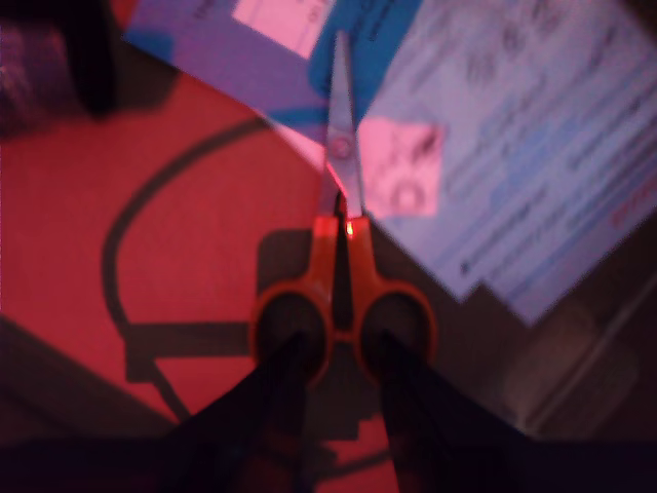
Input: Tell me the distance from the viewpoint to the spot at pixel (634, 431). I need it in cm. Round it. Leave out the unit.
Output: 14
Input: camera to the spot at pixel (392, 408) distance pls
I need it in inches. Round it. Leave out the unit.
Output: 4
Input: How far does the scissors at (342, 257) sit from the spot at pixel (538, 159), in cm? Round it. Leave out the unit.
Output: 6
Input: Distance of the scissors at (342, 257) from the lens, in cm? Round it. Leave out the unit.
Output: 13
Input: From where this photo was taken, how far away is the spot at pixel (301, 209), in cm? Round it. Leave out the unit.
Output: 13
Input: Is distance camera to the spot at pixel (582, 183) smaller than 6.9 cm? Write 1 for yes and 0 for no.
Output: 0
